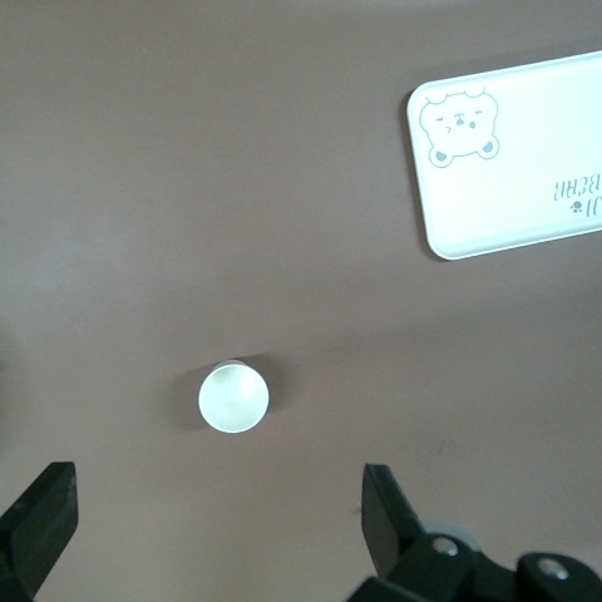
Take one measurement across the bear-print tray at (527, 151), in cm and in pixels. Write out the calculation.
True span ≈ 22.2 cm
Opposite edges: (519, 67), (550, 239)
Span in pixels = √((550 − 519)² + (239 − 67)²) = 175 px
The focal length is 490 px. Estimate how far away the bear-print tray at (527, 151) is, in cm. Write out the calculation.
Distance from the camera = focal length × true span ÷ span in pixels = 490 × 22.2 ÷ 175 = 62.2 cm
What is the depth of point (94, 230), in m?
0.592
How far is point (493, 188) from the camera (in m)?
0.618
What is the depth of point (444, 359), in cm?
63.4
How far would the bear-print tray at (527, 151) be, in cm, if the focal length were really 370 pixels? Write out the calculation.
Distance from the camera = focal length × true span ÷ span in pixels = 370 × 22.2 ÷ 175 = 46.9 cm
